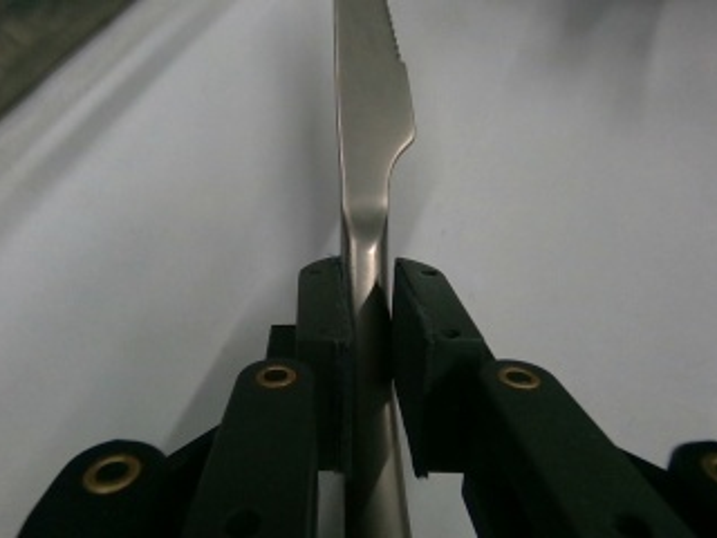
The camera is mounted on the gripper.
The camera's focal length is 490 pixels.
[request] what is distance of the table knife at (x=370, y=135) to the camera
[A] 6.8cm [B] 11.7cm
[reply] [B]
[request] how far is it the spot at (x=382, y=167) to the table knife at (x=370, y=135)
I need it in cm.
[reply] 1.0cm.
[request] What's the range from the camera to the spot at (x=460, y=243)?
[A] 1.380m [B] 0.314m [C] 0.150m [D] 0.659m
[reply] [C]
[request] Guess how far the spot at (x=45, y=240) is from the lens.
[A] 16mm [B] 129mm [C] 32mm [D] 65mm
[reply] [B]
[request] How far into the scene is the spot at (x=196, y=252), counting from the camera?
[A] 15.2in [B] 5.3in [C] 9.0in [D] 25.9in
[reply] [B]
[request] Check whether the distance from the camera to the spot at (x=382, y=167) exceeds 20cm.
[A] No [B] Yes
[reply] [A]
